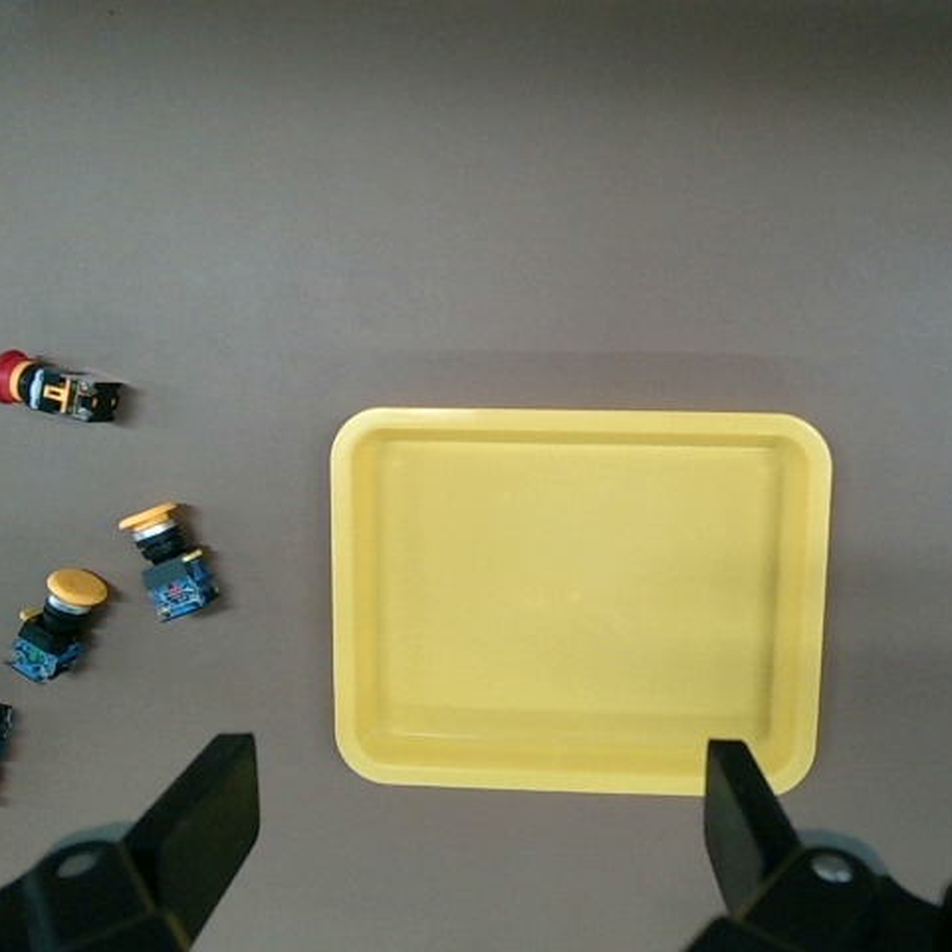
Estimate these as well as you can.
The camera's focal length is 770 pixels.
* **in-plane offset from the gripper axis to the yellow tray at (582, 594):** right 4.4 cm, down 6.6 cm
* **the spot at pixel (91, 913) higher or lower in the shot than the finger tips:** lower
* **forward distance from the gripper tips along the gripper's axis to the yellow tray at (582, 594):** 37.6 cm
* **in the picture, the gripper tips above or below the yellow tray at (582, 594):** below
